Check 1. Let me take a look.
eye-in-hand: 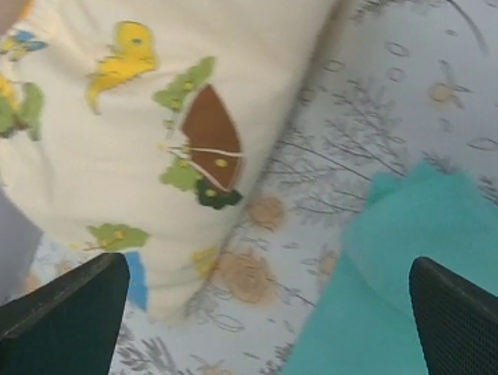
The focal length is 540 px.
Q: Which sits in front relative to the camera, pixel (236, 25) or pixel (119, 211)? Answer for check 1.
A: pixel (236, 25)
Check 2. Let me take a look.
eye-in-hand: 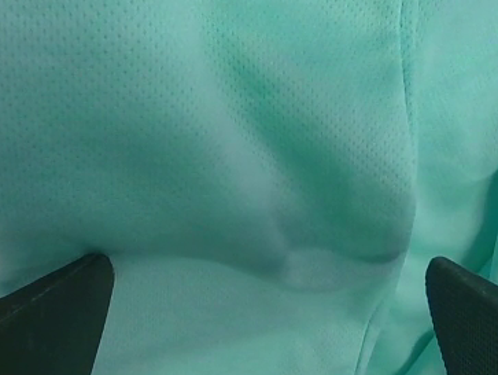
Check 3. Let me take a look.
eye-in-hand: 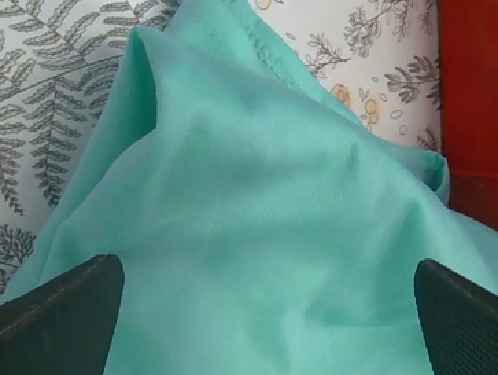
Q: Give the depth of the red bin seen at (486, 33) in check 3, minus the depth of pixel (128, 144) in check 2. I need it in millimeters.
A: 164 mm
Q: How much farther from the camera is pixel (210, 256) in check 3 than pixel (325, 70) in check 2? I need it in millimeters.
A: 57 mm
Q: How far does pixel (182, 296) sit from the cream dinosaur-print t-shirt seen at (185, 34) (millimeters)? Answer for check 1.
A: roughly 139 mm
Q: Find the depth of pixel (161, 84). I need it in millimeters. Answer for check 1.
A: roughly 253 mm
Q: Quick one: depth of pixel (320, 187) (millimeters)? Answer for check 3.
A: roughly 198 mm
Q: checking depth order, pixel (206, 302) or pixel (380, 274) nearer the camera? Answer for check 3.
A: pixel (206, 302)
